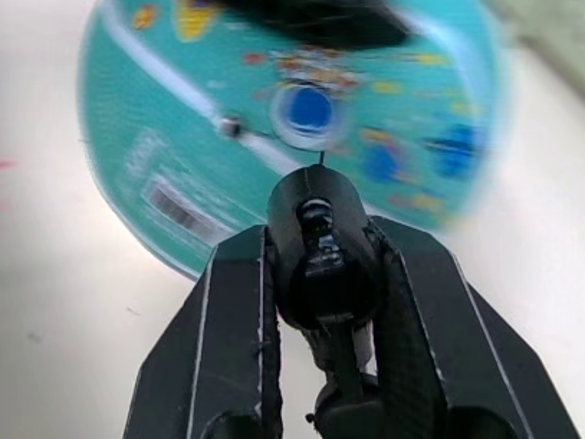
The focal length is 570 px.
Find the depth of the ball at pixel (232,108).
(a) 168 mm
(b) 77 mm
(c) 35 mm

a

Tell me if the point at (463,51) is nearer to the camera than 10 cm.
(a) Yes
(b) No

b

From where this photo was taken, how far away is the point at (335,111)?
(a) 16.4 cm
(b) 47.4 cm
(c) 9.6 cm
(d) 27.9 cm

a

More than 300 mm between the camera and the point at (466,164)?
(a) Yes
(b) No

b

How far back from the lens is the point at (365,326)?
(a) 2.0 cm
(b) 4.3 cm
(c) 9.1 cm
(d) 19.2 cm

c

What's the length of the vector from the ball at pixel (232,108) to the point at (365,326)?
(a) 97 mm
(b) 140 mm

a

